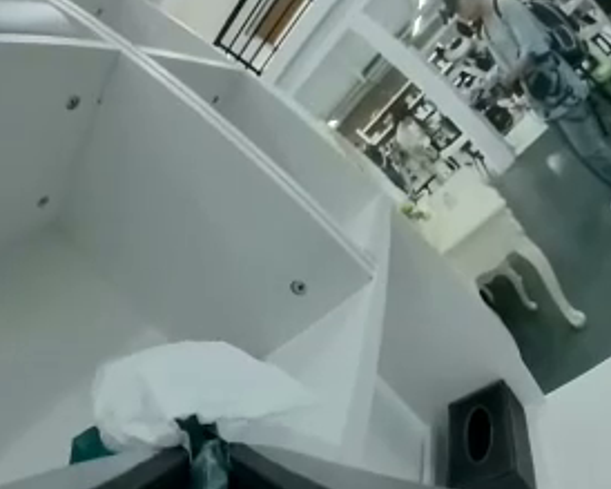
Input: how far away is the spot at pixel (x=235, y=295) from the camera in this shot
Roughly is fine.
Output: 33 centimeters
Input: I want to know how far the spot at pixel (x=248, y=318) is from the spot at pixel (x=154, y=315). Roughly is fine.
Output: 13 centimeters
Input: hey which is further back, the spot at pixel (x=248, y=318) or the spot at pixel (x=411, y=215)
Output: The spot at pixel (x=411, y=215)
Input: So how far away from us is the spot at pixel (x=139, y=298) in this picture? Roughly is fine.
Output: 37 centimeters
Input: Would you say the spot at pixel (x=154, y=315) sits under 15 centimeters away from the camera?
Output: No
Input: Give me the range from the camera to the spot at pixel (x=175, y=470). Roughly is fine.
Output: 8 centimeters
